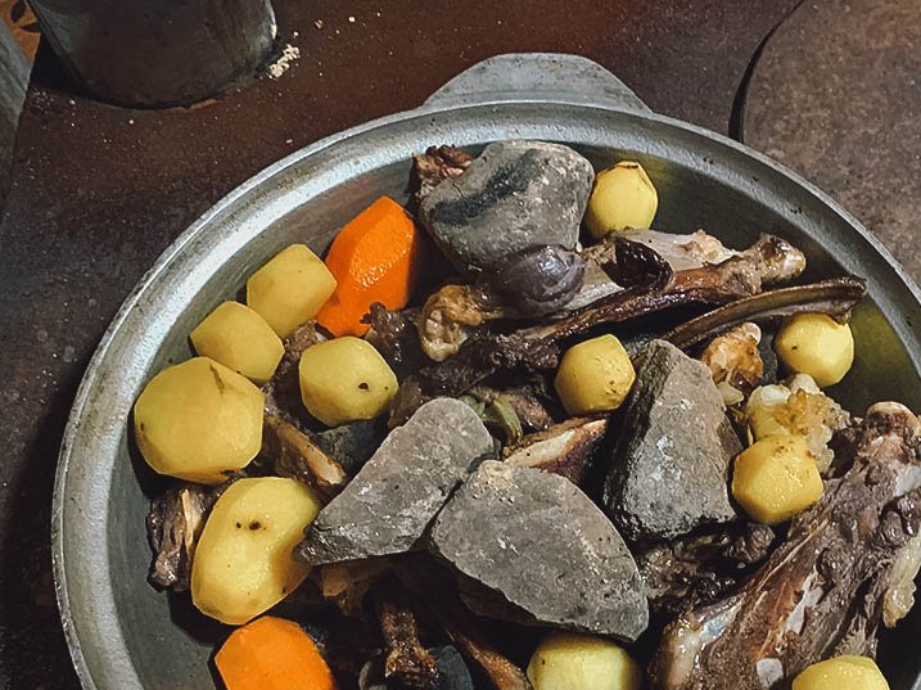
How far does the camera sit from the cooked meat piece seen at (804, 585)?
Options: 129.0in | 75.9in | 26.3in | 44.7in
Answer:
26.3in
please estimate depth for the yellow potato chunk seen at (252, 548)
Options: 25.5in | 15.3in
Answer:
25.5in
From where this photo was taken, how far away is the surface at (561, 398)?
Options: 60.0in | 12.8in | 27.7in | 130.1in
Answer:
27.7in
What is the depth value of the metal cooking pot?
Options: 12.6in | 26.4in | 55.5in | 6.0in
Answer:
26.4in
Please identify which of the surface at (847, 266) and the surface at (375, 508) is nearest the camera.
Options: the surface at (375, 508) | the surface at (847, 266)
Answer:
the surface at (375, 508)
